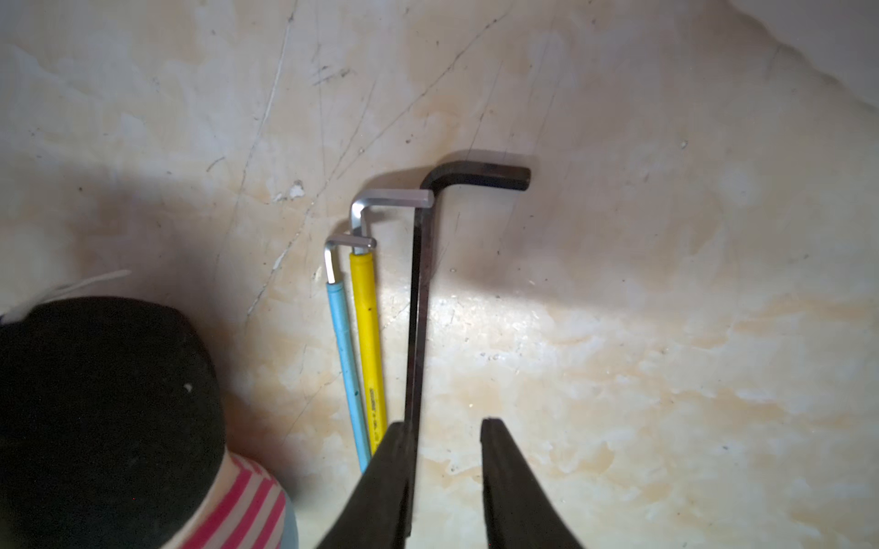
Question: Looking down the gripper's axis, how far ahead of the tips is the yellow hex key at (x=369, y=332), in centimetres? Reply in plain English.
Answer: Something like 5.0 cm.

Question: Calculate the tool-frame translation, excluding approach, that aligns the gripper with the black hex key at (x=416, y=309). Measure in centimetres. Reply in plain English.
Answer: Move the gripper 1.2 cm to the left and 1.3 cm up.

Question: Where do I need to move, side to side and up and down, to be pointing at the yellow hex key at (x=369, y=332), in centimetres? Reply in plain English.
Answer: I'd say 3.4 cm to the left and 0.2 cm up.

Question: Can you tell how far the black hex key at (x=416, y=309) is from the camera, in centimetres? Reply in plain English.
Answer: Depth: 13.6 cm.

